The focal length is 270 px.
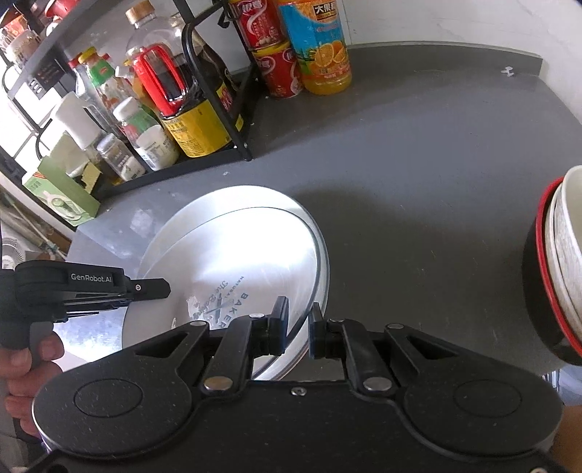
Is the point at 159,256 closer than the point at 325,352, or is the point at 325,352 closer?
the point at 325,352

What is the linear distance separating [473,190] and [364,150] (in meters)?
0.141

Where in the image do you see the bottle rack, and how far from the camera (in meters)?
(238, 141), 0.326 meters

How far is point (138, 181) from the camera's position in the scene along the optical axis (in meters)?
0.396

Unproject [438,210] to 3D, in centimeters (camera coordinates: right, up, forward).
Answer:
(14.4, 2.9, 25.3)

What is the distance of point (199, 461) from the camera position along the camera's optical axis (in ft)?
0.105

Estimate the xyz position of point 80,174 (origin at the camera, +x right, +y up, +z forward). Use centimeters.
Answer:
(-43.7, 12.9, 39.8)

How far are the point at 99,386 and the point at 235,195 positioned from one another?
20.2 cm

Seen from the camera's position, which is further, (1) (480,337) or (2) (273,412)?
(1) (480,337)

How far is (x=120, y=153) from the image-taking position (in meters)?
0.361

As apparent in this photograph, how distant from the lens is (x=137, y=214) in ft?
1.241

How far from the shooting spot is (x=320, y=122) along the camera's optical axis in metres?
0.361

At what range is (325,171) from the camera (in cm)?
31.4

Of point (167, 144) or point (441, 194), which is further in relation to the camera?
point (167, 144)

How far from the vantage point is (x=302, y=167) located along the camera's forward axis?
0.326 metres

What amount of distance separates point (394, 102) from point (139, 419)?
425 mm

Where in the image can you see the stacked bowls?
[560,270]

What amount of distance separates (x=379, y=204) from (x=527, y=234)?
17.4 cm

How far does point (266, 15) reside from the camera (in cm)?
29.3
